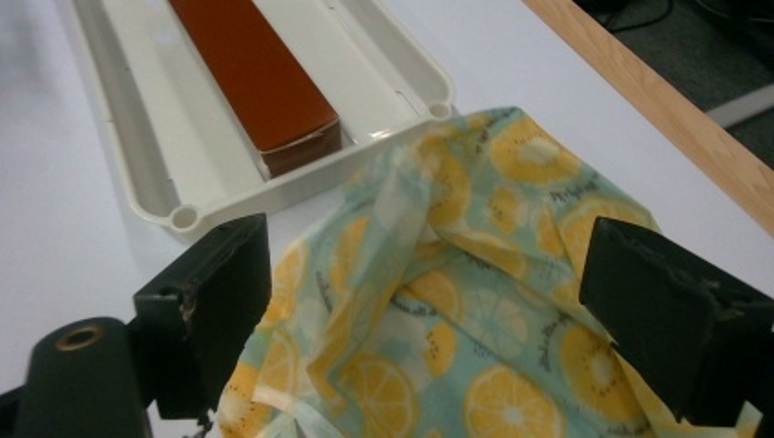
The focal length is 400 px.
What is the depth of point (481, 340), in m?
0.217
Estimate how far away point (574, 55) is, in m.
0.341
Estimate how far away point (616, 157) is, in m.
0.292
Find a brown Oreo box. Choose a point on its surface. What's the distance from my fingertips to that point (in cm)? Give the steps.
Where the fingertips would meet: at (417, 249), depth ≈ 11.2 cm
Brown Oreo box: at (251, 77), depth ≈ 22.9 cm
Ahead = object depth − fingertip depth = 22.9 − 11.2 = 11.7 cm
Right of the fingertips ≈ -8.7 cm
Down from the fingertips ≈ -9.1 cm
Straight-line distance = √(ahead² + right² + down²) = √(11.7² + (-8.7)² + (-9.1)²) = 17.2 cm
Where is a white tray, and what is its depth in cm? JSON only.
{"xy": [126, 156], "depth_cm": 22.9}
